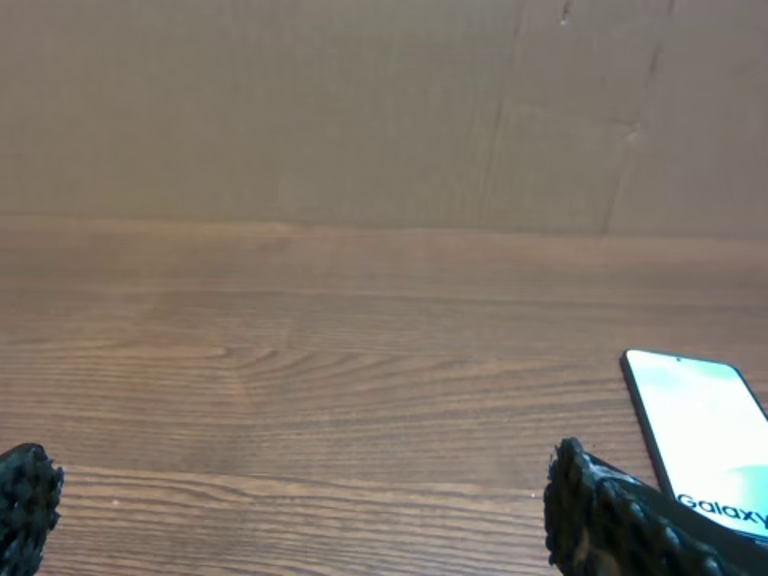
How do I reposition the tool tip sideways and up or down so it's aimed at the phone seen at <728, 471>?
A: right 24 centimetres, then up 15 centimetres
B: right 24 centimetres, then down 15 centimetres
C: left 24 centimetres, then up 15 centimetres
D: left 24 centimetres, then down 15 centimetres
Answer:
B: right 24 centimetres, then down 15 centimetres
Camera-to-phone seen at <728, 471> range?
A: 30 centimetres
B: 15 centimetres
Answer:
A: 30 centimetres
